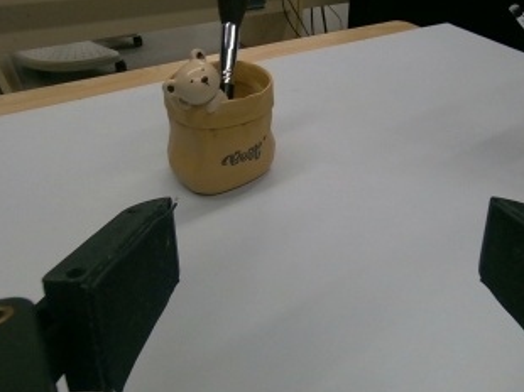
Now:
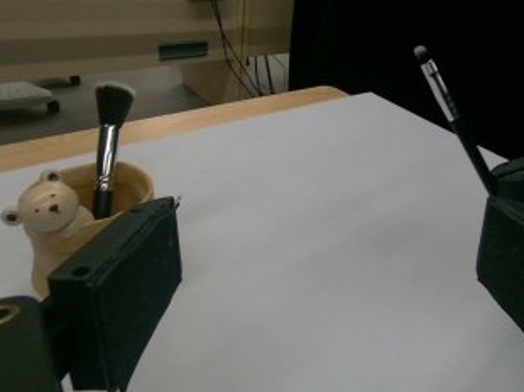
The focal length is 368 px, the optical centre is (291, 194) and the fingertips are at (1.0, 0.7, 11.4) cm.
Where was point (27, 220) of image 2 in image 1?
[182, 91]
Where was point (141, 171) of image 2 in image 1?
[259, 67]
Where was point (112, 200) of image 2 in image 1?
[233, 93]
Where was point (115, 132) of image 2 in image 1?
[236, 31]
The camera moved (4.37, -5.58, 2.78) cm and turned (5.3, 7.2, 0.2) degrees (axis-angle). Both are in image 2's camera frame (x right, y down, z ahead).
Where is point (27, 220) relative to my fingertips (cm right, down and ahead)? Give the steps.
Match in image 1: (182, 91)
Lens distortion: small
With the camera's turn undone = (182, 91) rotated by (-5.3, -7.2, -0.2) degrees = (132, 124)
Shift in x = 132 - 27 = 105 px
Pixels from centre = 132 - 291 = -159 px
Depth = (focal length × move right - pixels from centre × move ahead) / shift = (368 × 4.37 - (-159) × 2.78) / 105 = (1608.16 - (-442.02)) / 105 = 2050.18 / 105 = 19.5 cm
Right of the camera = (x - centre x) × depth / focal length = (27 - 291) × 19.5 / 368 = -14.0 cm
Down from the camera = (y - centre y) × depth / focal length = (220 - 194) × 19.5 / 368 = 1.4 cm
From the fingertips = (right, down, depth) - fingertips = (-14.0, 1.4, 19.5) - (1.0, 0.7, 11.4) = (-15.0, 0.7, 8.1) cm
Between the fingers? no
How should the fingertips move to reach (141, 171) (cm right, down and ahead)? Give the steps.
Match in image 1: (259, 67)
Lens distortion: small
With the camera's turn undone = (259, 67) rotated by (-5.3, -7.2, -0.2) degrees = (213, 102)
Shift in x = 213 - 141 = 72 px
Pixels from centre = 213 - 291 = -78 px
Depth = (focal length × move right - pixels from centre × move ahead) / shift = (368 × 4.37 - (-78) × 2.78) / 72 = (1608.16 - (-216.84)) / 72 = 1825 / 72 = 25.3 cm
Right of the camera = (x - centre x) × depth / focal length = (141 - 291) × 25.3 / 368 = -10.3 cm
Down from the camera = (y - centre y) × depth / focal length = (171 - 194) × 25.3 / 368 = -1.6 cm
From the fingertips = (right, down, depth) - fingertips = (-10.3, -1.6, 25.3) - (1.0, 0.7, 11.4) = (-11.3, -2.3, 13.9) cm
Between the fingers? no
